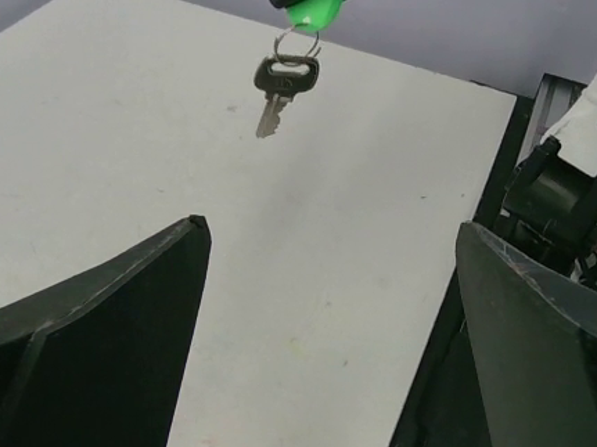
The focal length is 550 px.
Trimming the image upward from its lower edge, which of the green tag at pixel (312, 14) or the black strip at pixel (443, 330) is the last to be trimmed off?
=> the green tag
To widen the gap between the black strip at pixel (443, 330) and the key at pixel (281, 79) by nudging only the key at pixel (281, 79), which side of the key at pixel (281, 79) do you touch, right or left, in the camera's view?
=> right
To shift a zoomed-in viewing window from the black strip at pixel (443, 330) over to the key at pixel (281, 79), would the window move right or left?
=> left
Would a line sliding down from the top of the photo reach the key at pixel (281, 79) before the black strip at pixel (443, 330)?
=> yes
